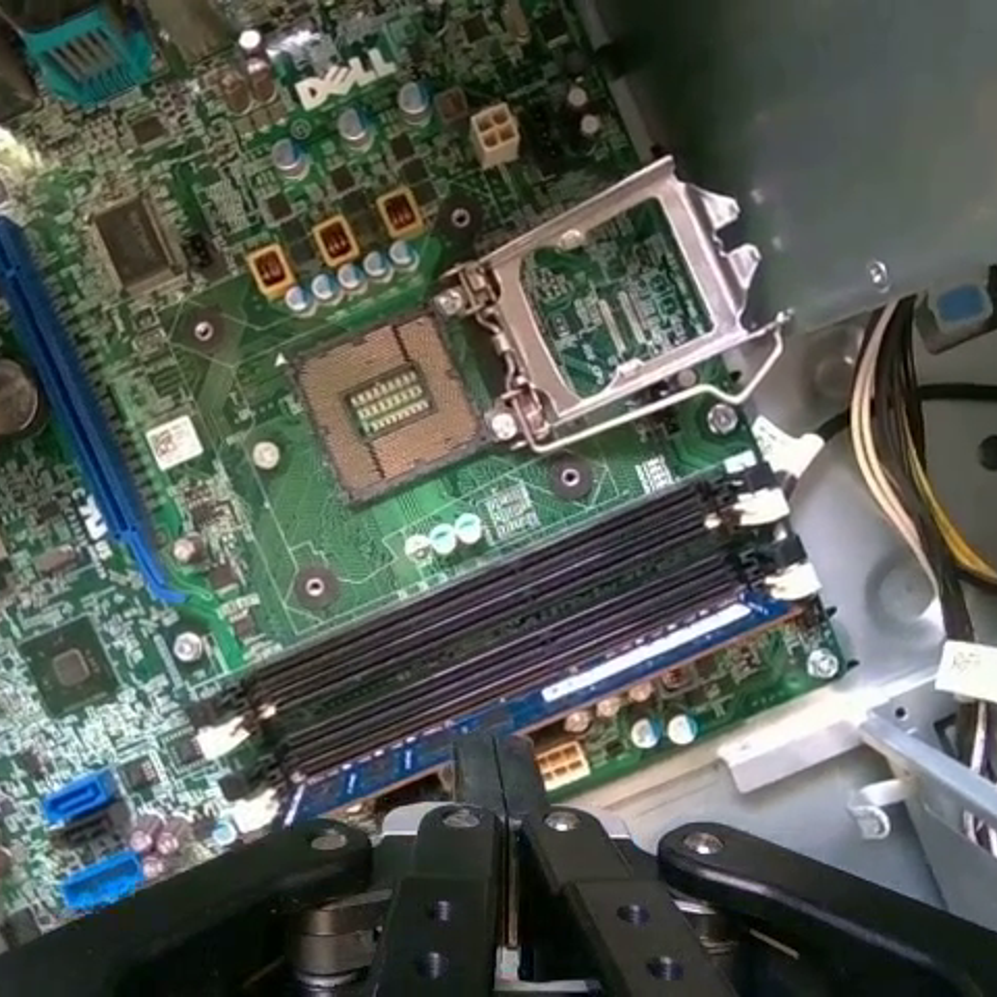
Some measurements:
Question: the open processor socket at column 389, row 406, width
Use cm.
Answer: 4

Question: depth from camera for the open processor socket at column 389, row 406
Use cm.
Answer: 22

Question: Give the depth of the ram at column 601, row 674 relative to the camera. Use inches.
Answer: 8

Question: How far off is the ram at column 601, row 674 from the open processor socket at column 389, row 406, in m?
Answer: 0.09

